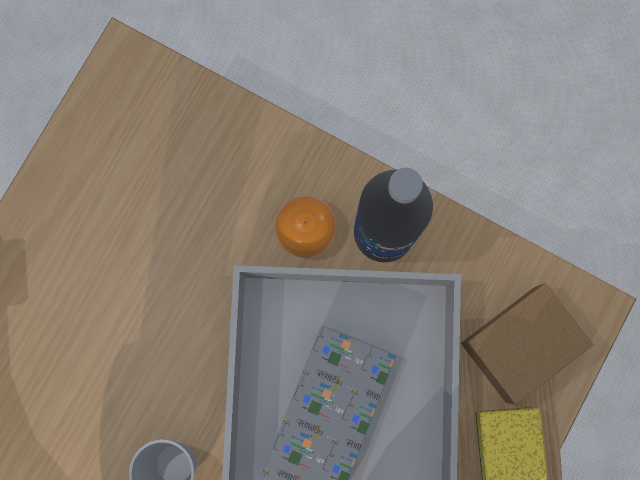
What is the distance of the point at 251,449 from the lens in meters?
1.09

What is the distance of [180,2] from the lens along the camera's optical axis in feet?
6.20

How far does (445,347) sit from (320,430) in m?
0.18

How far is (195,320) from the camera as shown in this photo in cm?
111.2

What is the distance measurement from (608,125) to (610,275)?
30.5cm

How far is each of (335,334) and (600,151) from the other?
0.99 meters

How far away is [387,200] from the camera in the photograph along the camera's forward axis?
873 millimetres

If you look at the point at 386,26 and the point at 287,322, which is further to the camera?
the point at 386,26

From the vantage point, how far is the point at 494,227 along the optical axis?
44.34 inches

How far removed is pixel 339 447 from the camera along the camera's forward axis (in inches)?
41.39

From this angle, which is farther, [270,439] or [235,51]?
[235,51]

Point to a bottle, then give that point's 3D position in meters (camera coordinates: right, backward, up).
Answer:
(392, 214), at (0.071, -0.894, 0.025)

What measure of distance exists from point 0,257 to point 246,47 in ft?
2.93

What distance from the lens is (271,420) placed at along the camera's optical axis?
109.3cm

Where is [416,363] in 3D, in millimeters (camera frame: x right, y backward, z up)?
(116, -1101, -149)

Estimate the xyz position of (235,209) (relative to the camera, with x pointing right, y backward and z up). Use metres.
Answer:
(-0.105, -1.131, 0.038)

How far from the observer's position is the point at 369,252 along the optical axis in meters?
1.07

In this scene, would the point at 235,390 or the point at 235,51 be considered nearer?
the point at 235,390
